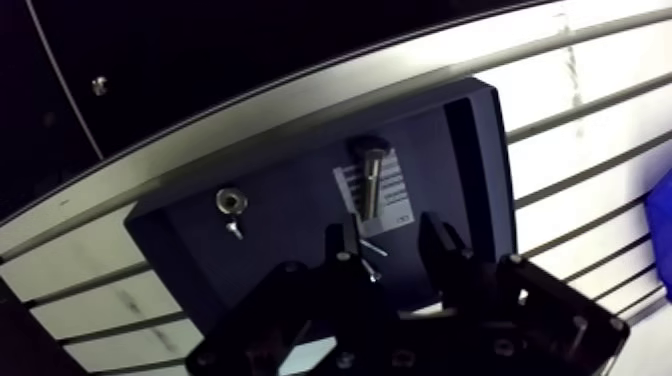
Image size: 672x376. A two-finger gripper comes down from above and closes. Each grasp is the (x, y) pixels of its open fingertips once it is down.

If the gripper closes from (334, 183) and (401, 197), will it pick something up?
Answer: Yes

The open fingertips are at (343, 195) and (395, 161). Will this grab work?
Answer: No

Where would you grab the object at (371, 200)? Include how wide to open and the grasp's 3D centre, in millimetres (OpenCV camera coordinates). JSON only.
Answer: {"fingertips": [[338, 175], [398, 182]], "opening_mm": 34, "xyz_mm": [26, -7, 211]}

